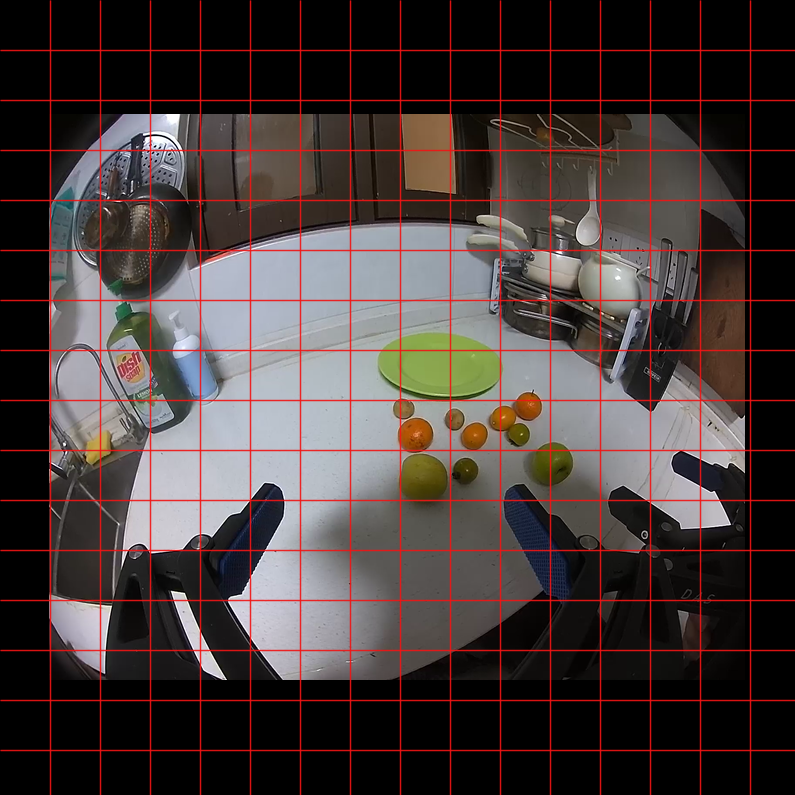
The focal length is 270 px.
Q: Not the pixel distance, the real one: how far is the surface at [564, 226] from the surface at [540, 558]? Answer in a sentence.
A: Going straight from the surface at [564, 226] to the surface at [540, 558] covers 74.7cm.
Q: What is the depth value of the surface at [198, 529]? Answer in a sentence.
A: The distance between the lens and the surface at [198, 529] is 23.7cm.
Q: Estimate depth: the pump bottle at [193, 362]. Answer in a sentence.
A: From the look of it, the pump bottle at [193, 362] is 37.4cm from the camera.
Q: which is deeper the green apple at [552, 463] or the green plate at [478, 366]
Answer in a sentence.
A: Of the green apple at [552, 463] and the green plate at [478, 366], the one farther from the camera is the green plate.
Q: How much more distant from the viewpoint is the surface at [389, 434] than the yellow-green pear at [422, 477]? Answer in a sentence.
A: Depth-wise, the surface at [389, 434] exceeds the yellow-green pear at [422, 477] by 10.6cm.
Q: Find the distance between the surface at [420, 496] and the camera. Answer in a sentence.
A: The surface at [420, 496] has a depth from the camera of 25.4cm.
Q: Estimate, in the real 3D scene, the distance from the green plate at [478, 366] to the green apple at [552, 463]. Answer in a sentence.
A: The green apple at [552, 463] lies at a distance from the green plate at [478, 366] of about 25.4cm.
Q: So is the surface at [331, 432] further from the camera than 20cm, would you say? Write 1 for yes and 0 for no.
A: 1
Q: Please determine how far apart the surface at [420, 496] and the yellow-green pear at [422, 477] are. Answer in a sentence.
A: The yellow-green pear at [422, 477] lies at a distance from the surface at [420, 496] of about 2.1cm.
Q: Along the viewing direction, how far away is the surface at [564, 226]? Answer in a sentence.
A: The camera depth at the surface at [564, 226] is 45.4cm.
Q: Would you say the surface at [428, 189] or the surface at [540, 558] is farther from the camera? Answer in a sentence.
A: In terms of distance to the camera, between the surface at [428, 189] and the surface at [540, 558] the larger belongs to the surface at [428, 189].
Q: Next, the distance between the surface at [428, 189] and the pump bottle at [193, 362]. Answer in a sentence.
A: The 3D distance between the surface at [428, 189] and the pump bottle at [193, 362] comes to 67.3cm.
